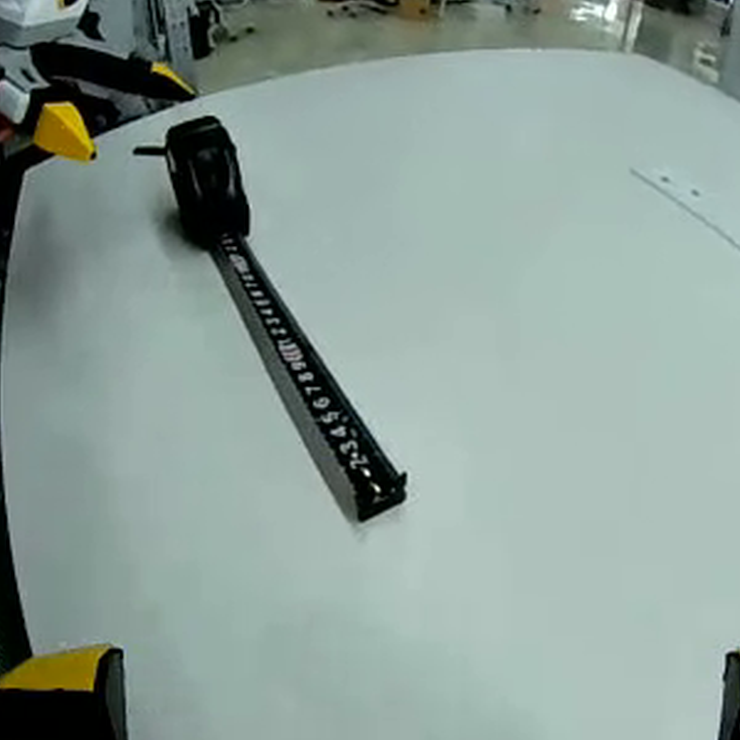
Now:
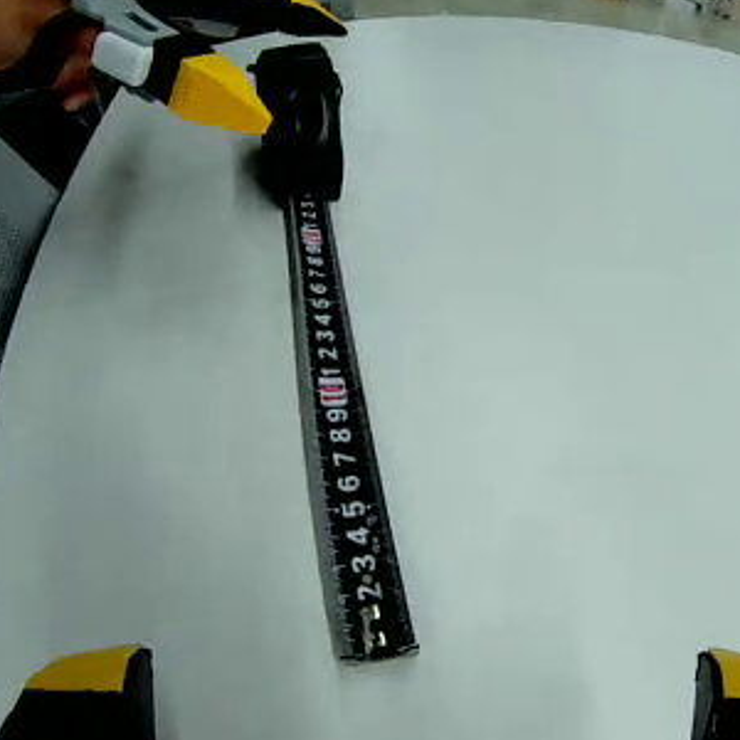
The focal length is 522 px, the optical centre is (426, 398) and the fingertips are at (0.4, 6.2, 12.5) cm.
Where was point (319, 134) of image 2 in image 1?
[227, 187]
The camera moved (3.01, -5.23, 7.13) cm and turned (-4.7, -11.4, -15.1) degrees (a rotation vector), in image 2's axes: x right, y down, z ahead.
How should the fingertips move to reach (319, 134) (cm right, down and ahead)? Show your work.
Same point in image 1: (227, 187)
Lens distortion: too large to triangulate
Depth ≈ 25.5 cm
Right of the camera ≈ -5.9 cm
Down from the camera ≈ -14.4 cm
From the fingertips = (right, down, depth) - fingertips = (-5.9, -14.4, 25.5) - (0.4, 6.2, 12.5) = (-6.3, -20.6, 13.0) cm
Between the fingers? no
